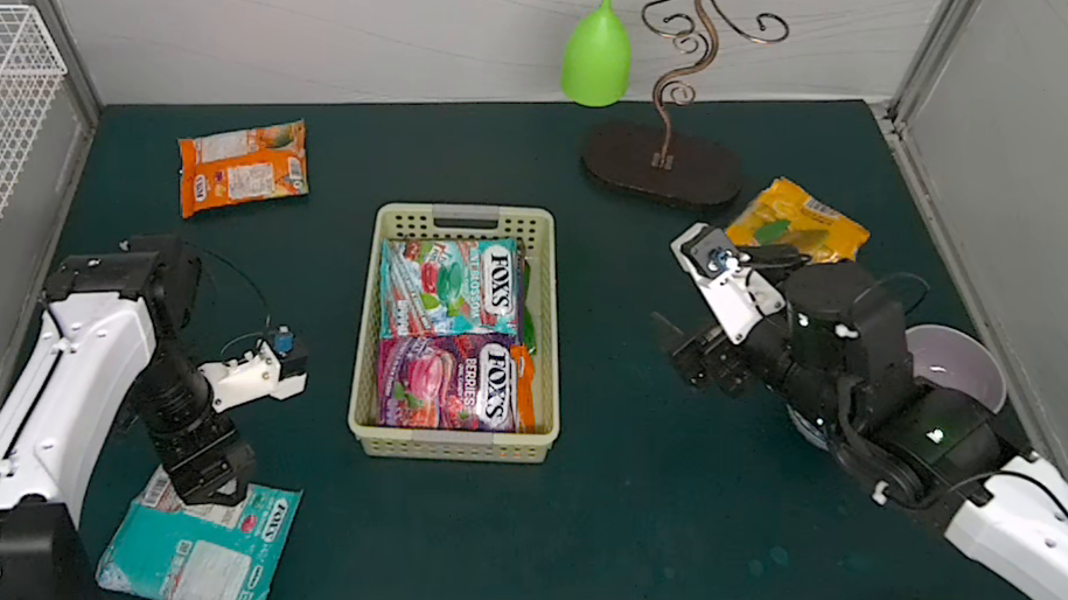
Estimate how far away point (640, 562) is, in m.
0.841
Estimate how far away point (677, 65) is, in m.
1.016
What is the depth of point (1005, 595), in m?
0.515
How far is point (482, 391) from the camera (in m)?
0.902
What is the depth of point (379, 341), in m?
0.947
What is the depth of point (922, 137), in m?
1.273
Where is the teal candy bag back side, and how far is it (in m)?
(217, 563), 0.818 m
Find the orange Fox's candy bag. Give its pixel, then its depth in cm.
(223, 167), 114.7 cm
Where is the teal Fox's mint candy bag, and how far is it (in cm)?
(432, 287), 97.0 cm
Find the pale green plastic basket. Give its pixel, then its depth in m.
(456, 330), 0.942 m
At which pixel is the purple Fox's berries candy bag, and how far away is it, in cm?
(454, 382), 90.7 cm
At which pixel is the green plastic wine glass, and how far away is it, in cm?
(594, 64), 97.7 cm
